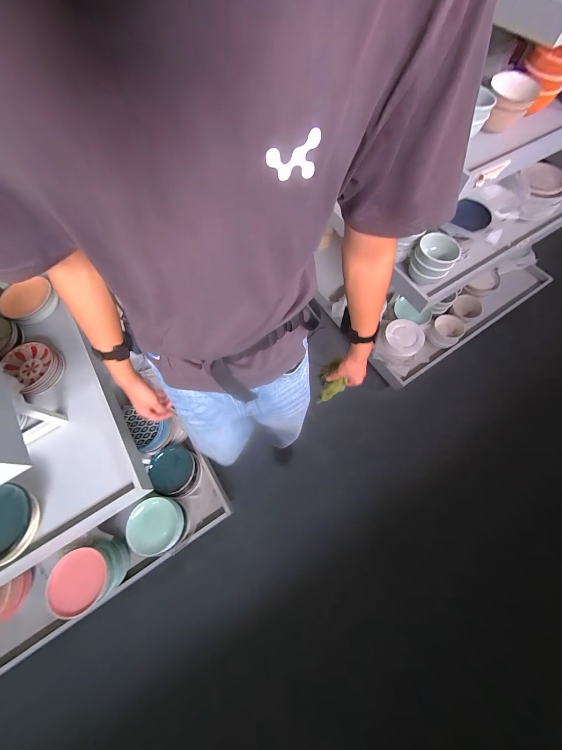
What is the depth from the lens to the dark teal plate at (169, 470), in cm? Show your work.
Edges: (172, 444), (172, 497)
Real span across the line of sight ≈ 22.1 cm
Apparent span = 497 - 444 = 53 px
Focal length ≈ 270 px
Distance from the camera = focal length × real span / apparent span = 270 × 22.1 / 53 = 112.6 cm
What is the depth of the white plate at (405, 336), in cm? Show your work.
Edges: (385, 338), (425, 338)
Real span across the line of sight ≈ 20.2 cm
Apparent span = 425 - 385 = 40 px
Distance from the camera = focal length × real span / apparent span = 270 × 20.2 / 40 = 136.3 cm
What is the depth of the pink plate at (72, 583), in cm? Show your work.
Edges: (77, 548), (76, 617)
Real span across the line of sight ≈ 24.4 cm
Apparent span = √((77 - 76)² + (617 - 548)²) = 69 px
Distance from the camera = focal length × real span / apparent span = 270 × 24.4 / 69 = 95.5 cm
